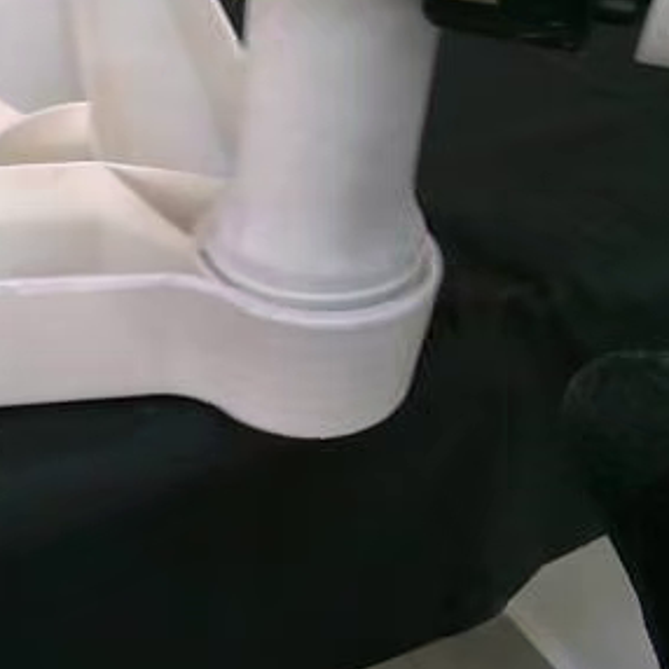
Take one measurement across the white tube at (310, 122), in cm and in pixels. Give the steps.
Actual size ≈ 4.1 cm
Edge pixels: (245, 112), (420, 141)
Apparent size = √((420 - 245)² + (141 - 112)²) = 177 px
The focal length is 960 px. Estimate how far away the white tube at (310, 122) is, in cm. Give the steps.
Distance = focal length × actual size / apparent size = 960 × 4.1 / 177 = 22.2 cm
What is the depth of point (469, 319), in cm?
26.6
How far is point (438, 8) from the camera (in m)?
0.16
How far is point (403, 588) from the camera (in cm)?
30.7
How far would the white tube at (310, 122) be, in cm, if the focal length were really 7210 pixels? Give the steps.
Distance = focal length × actual size / apparent size = 7210 × 4.1 / 177 = 167.0 cm
